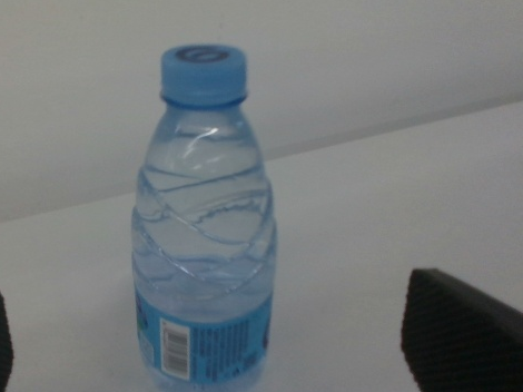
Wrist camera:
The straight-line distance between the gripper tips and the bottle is 8.4 centimetres.
